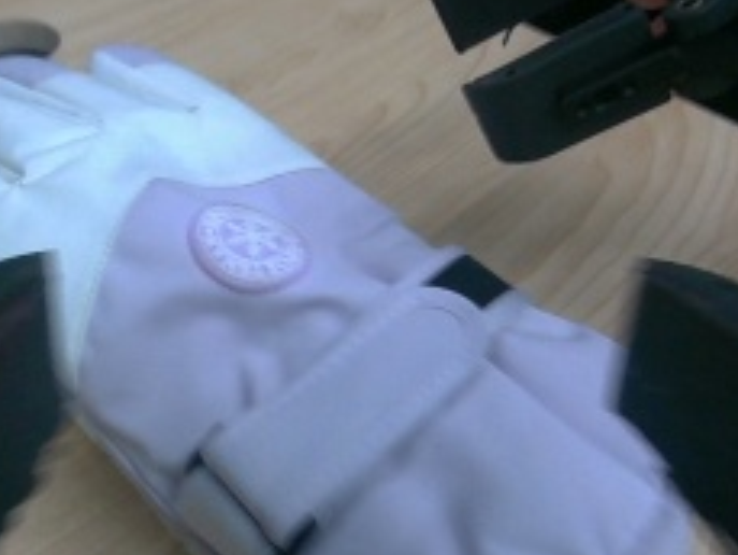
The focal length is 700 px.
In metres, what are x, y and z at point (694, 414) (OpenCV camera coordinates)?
(0.035, 0.015, 0.082)

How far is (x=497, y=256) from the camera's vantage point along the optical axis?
299 mm

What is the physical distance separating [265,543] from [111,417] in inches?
1.90

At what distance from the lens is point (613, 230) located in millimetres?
322

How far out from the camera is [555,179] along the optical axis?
341mm

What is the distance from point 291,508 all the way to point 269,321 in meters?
0.04

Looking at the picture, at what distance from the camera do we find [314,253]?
0.572ft

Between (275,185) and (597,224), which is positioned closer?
(275,185)

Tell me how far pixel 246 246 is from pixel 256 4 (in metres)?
0.29

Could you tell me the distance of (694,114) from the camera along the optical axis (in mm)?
404

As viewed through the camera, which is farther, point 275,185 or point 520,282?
point 520,282

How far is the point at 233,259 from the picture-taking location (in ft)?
0.53

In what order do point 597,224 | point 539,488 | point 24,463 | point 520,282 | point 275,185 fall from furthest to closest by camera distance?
point 597,224
point 520,282
point 275,185
point 539,488
point 24,463

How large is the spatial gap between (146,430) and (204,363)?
2.0 centimetres

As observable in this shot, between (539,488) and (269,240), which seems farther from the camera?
(269,240)

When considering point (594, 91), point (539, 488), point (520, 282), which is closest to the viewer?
point (539, 488)

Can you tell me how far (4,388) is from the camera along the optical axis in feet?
0.23

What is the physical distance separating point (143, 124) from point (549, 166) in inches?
8.46

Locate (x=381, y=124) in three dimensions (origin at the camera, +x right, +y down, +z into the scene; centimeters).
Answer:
(0.5, -7.6, 35.0)

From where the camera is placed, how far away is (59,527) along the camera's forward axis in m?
0.19

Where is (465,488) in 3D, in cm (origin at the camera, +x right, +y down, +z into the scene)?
(1.9, 4.3, 14.6)

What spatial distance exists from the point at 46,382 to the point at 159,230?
3.58 inches

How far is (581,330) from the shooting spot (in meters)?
0.18
